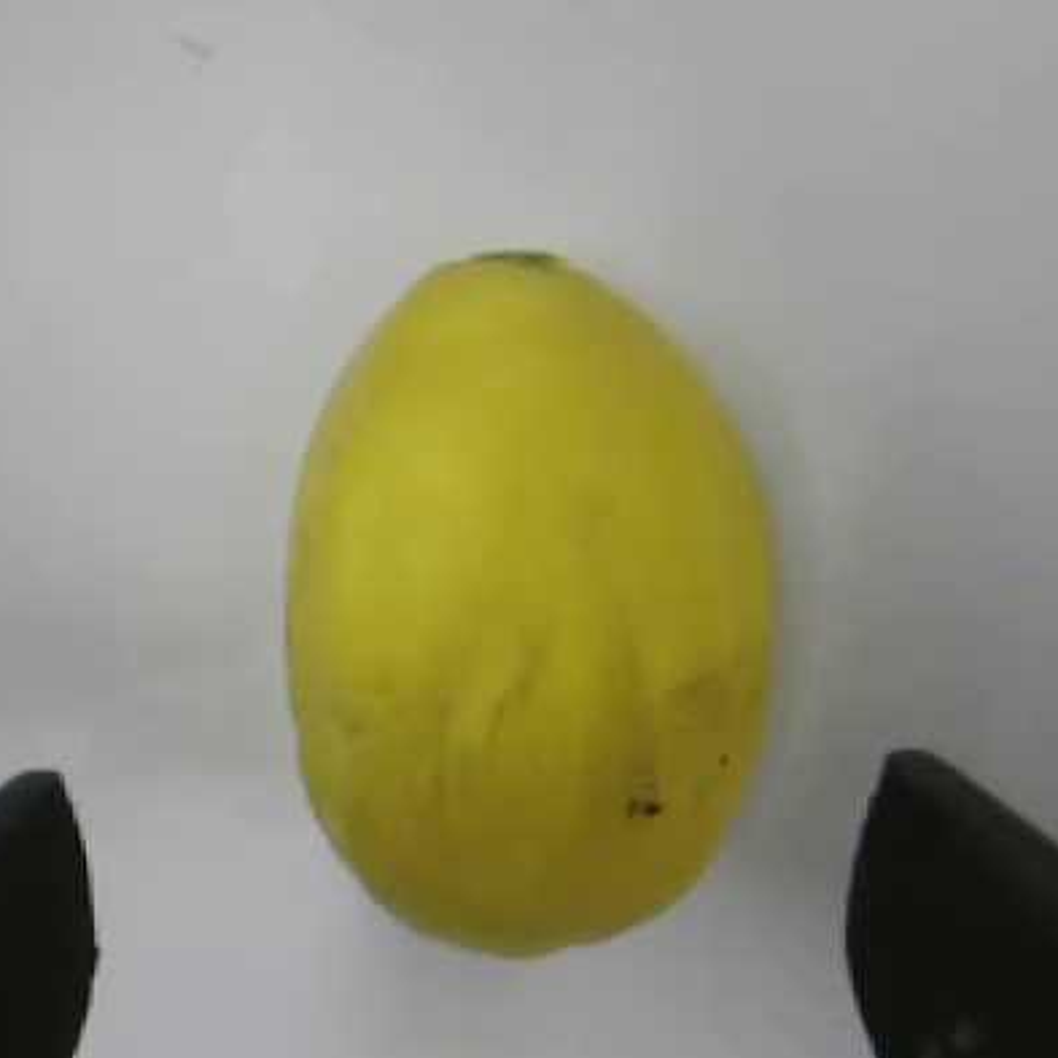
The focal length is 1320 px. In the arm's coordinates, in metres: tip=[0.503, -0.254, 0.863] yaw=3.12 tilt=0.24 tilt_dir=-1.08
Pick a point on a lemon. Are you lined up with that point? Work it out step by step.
Lemon: pixel (529, 607)
Spot straight below the gripper: (480, 854)
Offset right in the picture ≈ 0.003 m
Offset up in the picture ≈ 0.024 m
Picture right, in the arm's axes = (cos(yaw), sin(yaw)) = (cos(3.12), sin(3.12)) = (-1.000, 0.022)
Picture up, in the arm's axes = (-sin(yaw), cos(yaw)) = (-0.022, -1.000)
Move = offset right · picture right + offset up · picture up = 0.003 · (-1.000, 0.022) + 0.024 · (-0.022, -1.000) = (-0.004, -0.024) m
Target = tip + move = (0.503, -0.254) + (-0.004, -0.024) = (0.499, -0.278) m
Distance to move = √((-0.004)² + (-0.024)²) = 0.024 m
Lined up (within 0.02 m)? 0.024 ≥ 0.02, so no
